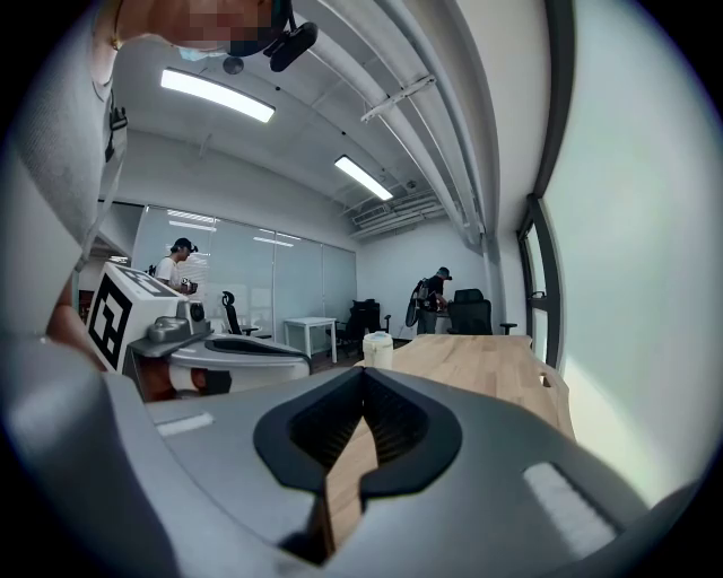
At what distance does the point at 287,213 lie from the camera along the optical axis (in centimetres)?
303.3

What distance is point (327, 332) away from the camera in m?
3.43

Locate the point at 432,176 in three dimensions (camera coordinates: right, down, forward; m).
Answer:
(0.545, -0.887, 1.212)

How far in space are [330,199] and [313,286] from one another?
2.17 m

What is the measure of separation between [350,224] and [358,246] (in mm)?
654

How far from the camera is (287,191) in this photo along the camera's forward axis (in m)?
3.02

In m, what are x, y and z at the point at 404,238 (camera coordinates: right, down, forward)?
(0.927, -1.084, 3.890)

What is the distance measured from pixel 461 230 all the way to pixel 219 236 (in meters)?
3.75

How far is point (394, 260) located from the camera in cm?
400.7

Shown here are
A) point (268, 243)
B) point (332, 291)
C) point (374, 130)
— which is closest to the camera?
point (374, 130)

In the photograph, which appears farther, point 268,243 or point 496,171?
point 268,243

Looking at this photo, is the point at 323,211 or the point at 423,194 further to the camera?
the point at 323,211

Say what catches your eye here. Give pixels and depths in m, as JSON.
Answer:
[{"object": "container", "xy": [377, 349], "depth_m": 0.447}]

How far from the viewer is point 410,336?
359.1cm

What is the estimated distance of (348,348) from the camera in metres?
3.48

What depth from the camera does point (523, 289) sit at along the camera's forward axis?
1.63 metres

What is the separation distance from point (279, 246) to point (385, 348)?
310.0 centimetres

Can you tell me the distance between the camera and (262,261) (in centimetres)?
267.8
